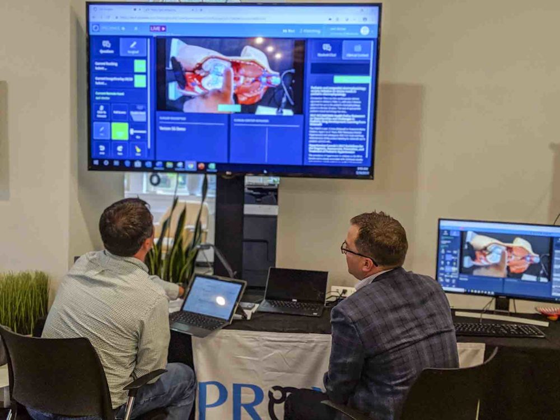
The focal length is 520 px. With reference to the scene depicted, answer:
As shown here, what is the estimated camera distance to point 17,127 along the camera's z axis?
105 inches

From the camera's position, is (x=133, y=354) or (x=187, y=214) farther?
(x=187, y=214)

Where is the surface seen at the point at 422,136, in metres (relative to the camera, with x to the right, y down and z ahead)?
(0.77, -0.40, 2.82)

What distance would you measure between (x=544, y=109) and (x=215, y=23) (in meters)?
1.75

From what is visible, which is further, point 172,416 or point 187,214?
point 187,214

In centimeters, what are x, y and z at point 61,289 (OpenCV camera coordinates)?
(-82, 30, 196)

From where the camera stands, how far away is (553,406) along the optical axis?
2.23 meters

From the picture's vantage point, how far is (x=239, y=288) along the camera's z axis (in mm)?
2449

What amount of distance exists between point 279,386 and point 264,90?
1.39 m

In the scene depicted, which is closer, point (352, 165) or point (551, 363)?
point (551, 363)

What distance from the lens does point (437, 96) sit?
9.18 ft

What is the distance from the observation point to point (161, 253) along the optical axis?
9.61 feet

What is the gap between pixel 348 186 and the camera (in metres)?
2.90

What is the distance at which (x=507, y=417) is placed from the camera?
226 cm

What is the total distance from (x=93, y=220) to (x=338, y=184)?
4.58 ft

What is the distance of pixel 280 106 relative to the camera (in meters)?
2.58

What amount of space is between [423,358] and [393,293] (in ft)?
0.72

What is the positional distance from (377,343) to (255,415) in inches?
38.6

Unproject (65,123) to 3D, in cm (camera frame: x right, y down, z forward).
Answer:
(-109, -44, 266)

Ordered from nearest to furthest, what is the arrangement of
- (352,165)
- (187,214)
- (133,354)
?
(133,354), (352,165), (187,214)

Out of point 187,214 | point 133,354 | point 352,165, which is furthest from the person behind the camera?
point 187,214

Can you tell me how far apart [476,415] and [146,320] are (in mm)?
1167

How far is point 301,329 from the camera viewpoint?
7.61 feet
